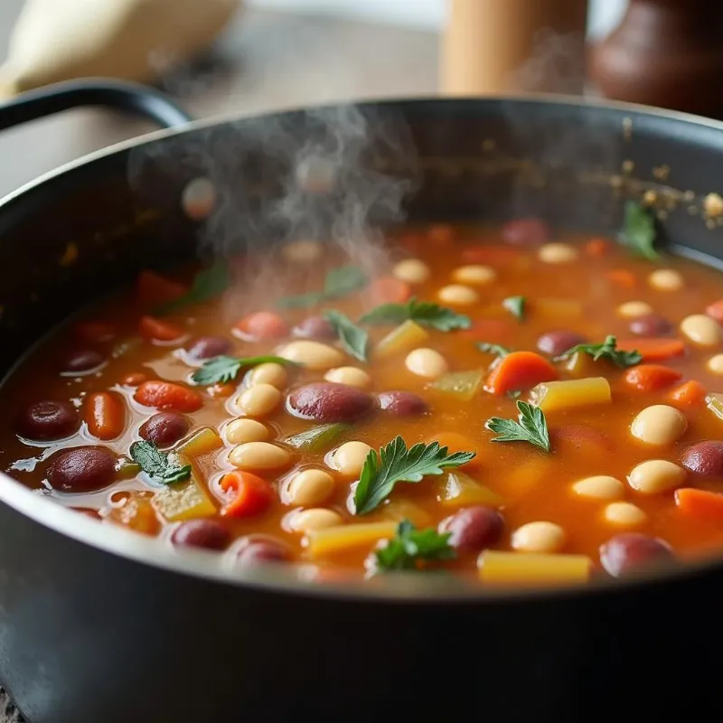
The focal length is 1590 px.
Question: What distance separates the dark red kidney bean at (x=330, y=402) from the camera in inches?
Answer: 13 inches

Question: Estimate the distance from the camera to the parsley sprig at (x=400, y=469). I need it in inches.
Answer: 12 inches

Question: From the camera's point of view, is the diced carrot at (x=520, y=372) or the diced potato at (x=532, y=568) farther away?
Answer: the diced carrot

